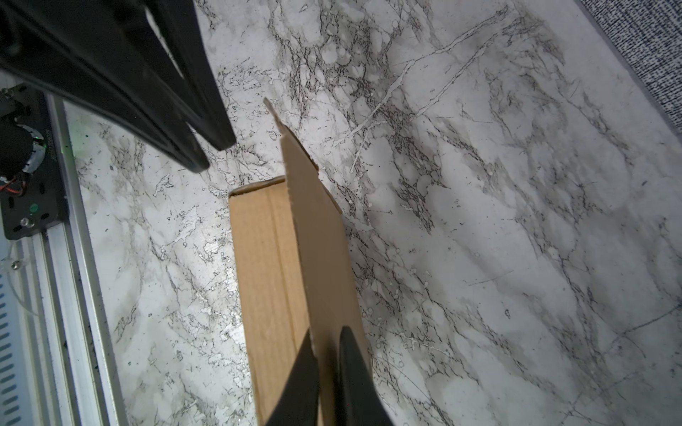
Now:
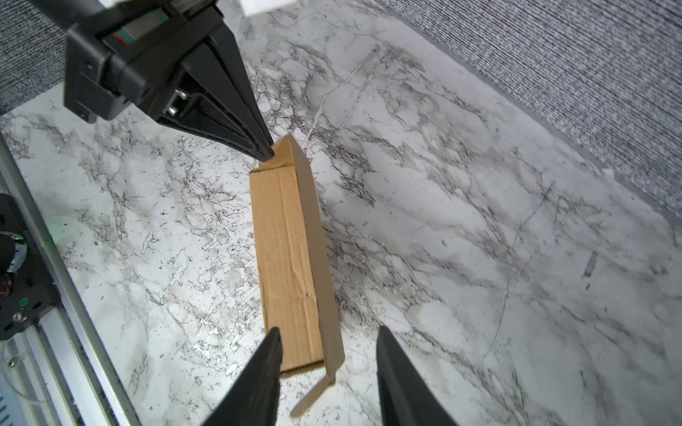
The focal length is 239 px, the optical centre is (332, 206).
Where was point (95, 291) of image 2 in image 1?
[101, 221]
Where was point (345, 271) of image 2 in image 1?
[370, 300]
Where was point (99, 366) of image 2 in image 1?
[91, 299]
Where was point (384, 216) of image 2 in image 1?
[439, 249]
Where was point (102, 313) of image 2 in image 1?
[103, 247]
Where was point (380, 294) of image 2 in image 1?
[403, 345]
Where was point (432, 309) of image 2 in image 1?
[462, 388]
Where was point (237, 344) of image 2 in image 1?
[227, 334]
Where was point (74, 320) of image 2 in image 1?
[77, 242]
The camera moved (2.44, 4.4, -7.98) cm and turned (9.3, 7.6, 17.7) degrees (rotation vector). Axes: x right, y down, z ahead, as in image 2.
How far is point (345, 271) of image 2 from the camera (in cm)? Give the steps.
Match in image 1: (370, 300)
Lens distortion: small
Without the rotation = (370, 300) rotated by (-9.3, -7.6, -17.7) degrees = (374, 333)
Parallax in y = 333 - 271 = 62 px
Pixels from centre = 333 - 206 = 127 px
Depth = (focal length · move down - pixels from centre · move ahead) / parallax = (239 · 4.4 - 127 · (-7.98)) / 62 = (1051.6 - (-1013.46)) / 62 = 2065.06 / 62 = 33.3 cm
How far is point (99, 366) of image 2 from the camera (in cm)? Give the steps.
Match in image 1: (91, 299)
Lens distortion: small, but non-square pixels can throw off triangulation
Depth ≈ 29.4 cm
